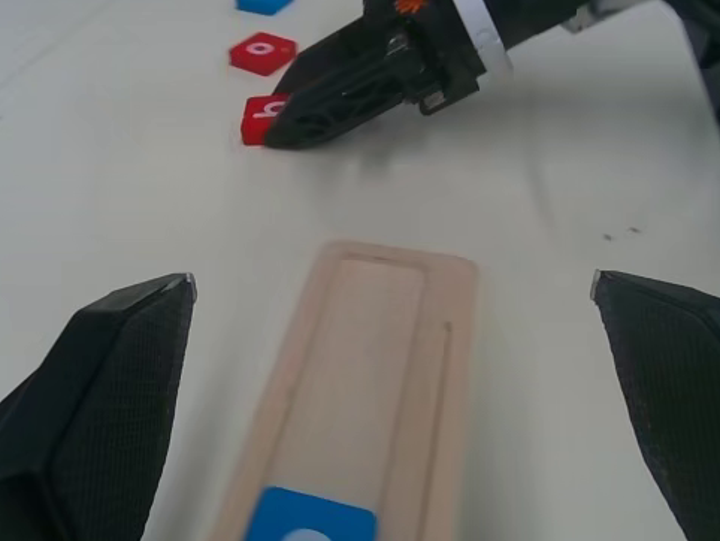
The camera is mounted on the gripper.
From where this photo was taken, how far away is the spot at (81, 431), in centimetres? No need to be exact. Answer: 6 centimetres
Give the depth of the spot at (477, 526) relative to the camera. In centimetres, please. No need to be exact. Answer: 16 centimetres
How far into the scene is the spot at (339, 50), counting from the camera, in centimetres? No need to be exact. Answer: 27 centimetres
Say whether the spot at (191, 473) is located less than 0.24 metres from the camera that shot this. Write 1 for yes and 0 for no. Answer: 1
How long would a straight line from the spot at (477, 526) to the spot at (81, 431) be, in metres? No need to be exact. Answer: 0.12 metres
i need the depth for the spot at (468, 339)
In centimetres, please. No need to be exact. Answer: 19 centimetres
